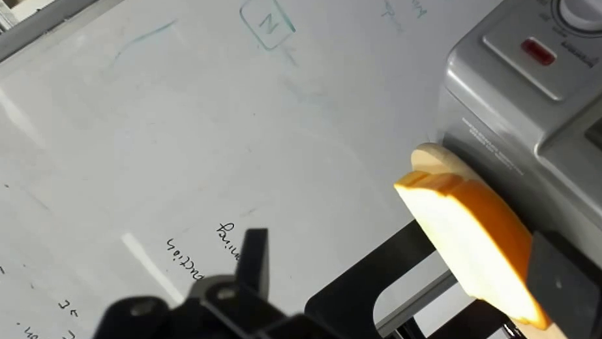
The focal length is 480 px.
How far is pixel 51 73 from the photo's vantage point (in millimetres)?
793

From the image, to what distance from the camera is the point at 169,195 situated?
3.107ft

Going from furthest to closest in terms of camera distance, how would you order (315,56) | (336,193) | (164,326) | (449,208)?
(336,193)
(315,56)
(449,208)
(164,326)

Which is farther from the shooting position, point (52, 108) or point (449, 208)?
point (52, 108)

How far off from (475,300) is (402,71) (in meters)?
0.69

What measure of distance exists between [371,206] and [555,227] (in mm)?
855

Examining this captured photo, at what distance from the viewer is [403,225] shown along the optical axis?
1.17m

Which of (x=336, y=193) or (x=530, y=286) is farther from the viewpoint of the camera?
(x=336, y=193)

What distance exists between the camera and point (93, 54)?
2.639 feet

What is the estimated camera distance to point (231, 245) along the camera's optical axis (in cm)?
103.9

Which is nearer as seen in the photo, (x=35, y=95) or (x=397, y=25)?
(x=35, y=95)

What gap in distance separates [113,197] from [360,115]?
1.713 ft

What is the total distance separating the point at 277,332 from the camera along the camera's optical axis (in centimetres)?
9.2

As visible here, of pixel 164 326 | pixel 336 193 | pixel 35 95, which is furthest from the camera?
pixel 336 193

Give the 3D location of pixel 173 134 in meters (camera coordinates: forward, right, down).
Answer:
(0.903, -0.238, -0.064)

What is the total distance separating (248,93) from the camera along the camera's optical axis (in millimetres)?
924

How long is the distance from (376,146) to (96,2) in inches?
24.05

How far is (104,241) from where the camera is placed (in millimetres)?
934

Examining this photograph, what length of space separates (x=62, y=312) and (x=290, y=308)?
1.634 ft

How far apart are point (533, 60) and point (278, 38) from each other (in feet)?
2.27

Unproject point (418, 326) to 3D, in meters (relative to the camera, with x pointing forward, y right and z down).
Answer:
(1.382, 0.345, 0.462)

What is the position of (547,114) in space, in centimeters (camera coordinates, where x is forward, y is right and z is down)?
(24.8, 12.9, -2.9)

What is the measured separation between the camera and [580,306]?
0.421 ft
